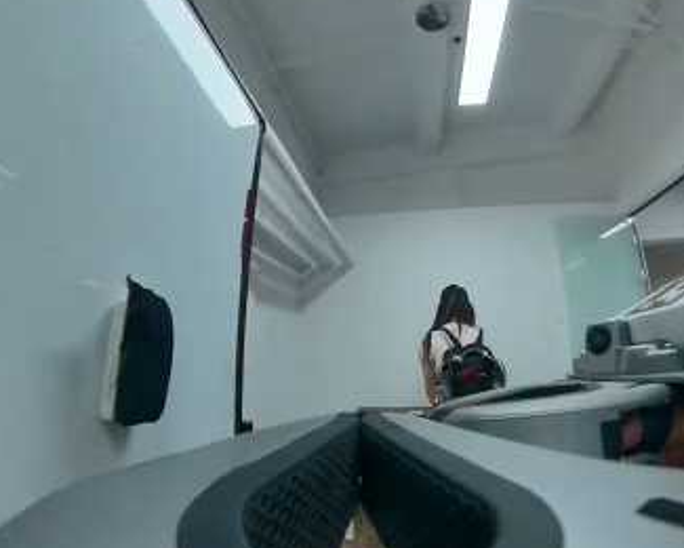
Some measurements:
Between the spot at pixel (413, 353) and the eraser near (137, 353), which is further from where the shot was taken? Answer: The spot at pixel (413, 353)
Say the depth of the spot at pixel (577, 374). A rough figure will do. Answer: Roughly 16 centimeters
